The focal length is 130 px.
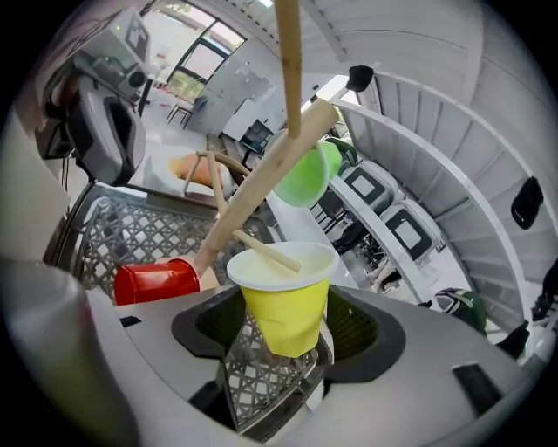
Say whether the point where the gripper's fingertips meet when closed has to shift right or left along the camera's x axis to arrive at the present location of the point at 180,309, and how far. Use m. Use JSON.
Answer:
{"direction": "left", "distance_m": 0.052}

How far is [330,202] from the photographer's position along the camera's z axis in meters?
2.014

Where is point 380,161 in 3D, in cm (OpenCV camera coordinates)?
(78.3, -50.7, 89.1)

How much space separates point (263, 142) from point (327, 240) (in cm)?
371.6

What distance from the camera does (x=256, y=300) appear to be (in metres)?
0.080

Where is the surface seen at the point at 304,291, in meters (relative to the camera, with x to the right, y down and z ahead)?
(0.012, 0.042, 0.076)

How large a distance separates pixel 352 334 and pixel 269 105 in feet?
14.349

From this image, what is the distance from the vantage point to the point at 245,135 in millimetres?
3238

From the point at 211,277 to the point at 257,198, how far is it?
25.9cm

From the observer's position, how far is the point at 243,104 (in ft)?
8.581

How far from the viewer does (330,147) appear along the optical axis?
0.404 feet

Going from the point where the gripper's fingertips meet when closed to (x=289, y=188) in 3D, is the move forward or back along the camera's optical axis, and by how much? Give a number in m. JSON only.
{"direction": "forward", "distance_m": 0.029}

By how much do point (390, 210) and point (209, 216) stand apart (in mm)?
801

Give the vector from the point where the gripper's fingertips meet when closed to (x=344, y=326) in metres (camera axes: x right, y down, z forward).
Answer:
(0.050, 0.023, -0.030)

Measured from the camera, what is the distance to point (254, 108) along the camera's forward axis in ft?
9.223

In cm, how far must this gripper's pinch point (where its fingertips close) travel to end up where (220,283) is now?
25.4

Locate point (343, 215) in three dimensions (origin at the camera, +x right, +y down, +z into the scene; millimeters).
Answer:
(991, -126, 2167)

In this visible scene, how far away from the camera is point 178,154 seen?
1084 millimetres

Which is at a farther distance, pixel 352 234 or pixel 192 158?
pixel 352 234

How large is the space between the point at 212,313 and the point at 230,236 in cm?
6.9

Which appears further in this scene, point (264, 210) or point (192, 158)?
point (264, 210)

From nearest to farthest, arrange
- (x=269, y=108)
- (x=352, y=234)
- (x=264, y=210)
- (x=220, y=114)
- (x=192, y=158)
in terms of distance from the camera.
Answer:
(x=192, y=158) → (x=264, y=210) → (x=352, y=234) → (x=220, y=114) → (x=269, y=108)

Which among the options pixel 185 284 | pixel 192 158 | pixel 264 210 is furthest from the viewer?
pixel 264 210

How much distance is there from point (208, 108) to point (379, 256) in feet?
22.876

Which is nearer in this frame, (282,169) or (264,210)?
(282,169)

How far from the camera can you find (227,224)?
109mm

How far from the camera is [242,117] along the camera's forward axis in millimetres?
2854
